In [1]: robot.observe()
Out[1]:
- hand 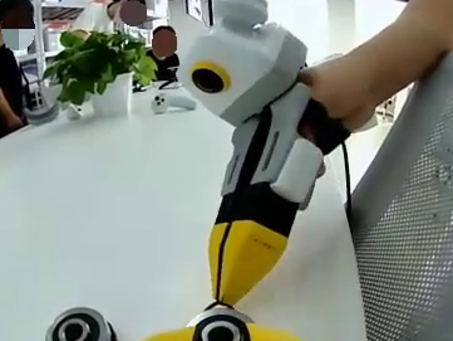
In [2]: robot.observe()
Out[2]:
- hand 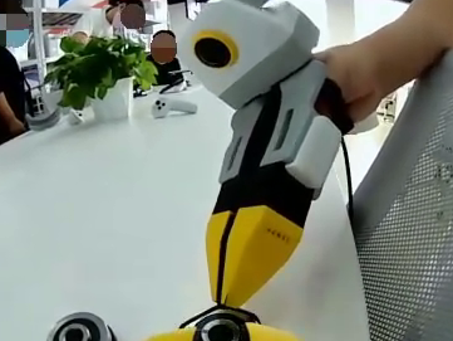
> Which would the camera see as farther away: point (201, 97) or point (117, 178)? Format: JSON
{"answer": "point (201, 97)"}
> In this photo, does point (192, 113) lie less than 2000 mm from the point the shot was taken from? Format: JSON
{"answer": true}
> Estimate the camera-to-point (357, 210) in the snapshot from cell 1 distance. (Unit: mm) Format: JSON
{"answer_mm": 249}
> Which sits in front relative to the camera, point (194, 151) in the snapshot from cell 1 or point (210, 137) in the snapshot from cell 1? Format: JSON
{"answer": "point (194, 151) in the snapshot from cell 1"}
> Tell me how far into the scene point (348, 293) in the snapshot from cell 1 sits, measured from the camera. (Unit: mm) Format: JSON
{"answer_mm": 151}
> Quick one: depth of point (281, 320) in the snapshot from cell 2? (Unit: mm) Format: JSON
{"answer_mm": 138}
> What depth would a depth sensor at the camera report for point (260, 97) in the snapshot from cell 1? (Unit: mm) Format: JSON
{"answer_mm": 172}
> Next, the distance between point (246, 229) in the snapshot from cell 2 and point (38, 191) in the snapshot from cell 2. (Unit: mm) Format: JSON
{"answer_mm": 370}
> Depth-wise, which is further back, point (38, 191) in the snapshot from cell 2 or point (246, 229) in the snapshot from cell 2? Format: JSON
{"answer": "point (38, 191) in the snapshot from cell 2"}
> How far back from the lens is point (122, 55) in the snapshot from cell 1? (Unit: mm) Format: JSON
{"answer_mm": 672}
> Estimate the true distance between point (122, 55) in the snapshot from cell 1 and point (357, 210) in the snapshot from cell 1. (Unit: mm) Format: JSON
{"answer_mm": 712}
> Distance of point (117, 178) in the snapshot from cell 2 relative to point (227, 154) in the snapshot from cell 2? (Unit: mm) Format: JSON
{"answer_mm": 232}
